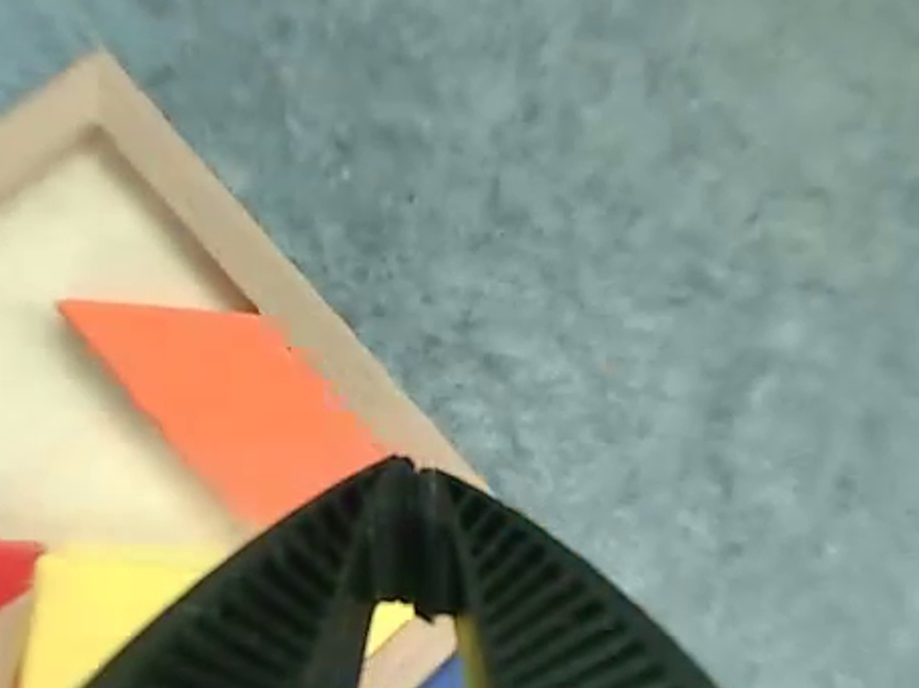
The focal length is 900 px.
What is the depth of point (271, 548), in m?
0.10
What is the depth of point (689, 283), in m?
0.18
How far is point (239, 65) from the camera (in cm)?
17.4
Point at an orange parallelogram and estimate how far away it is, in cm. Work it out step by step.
Pixel: (213, 386)
Edges: (163, 432), (278, 332)
Apparent span = sqrt((278 - 163)^2 + (432 - 332)^2) = 152 px
Physical span: about 2.6 cm
Depth = focal length * physical span / apparent span = 900 * 2.6 / 152 = 15.4 cm
